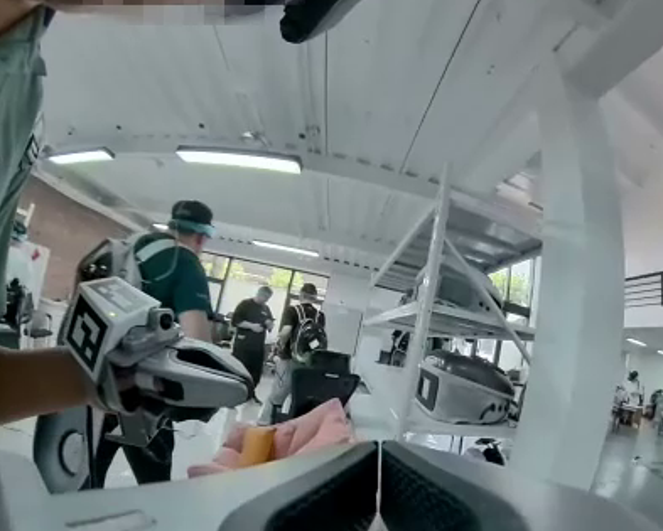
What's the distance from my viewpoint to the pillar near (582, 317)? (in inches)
The camera is 20.0 in from the pillar near (582, 317).
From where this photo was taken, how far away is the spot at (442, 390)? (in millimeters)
757 mm or so.
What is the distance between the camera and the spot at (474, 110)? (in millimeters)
Roughly 1305 mm.
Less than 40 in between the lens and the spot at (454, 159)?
nope
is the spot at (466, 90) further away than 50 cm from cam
yep
